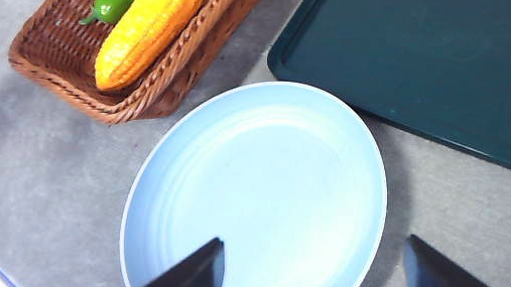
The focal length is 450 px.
The straight-line distance between the gripper tips and the flat dark tray located at [468, 52] is 26.3 centimeters.
The straight-line distance between the gripper tips and the basket located at [58, 42] is 42.8 centimeters.
The straight-line distance between the gripper tips and the light-blue plate located at [256, 192] is 22.6 centimeters.
The straight-line distance between the gripper tips and the corn located at [149, 21] is 33.7 centimeters.
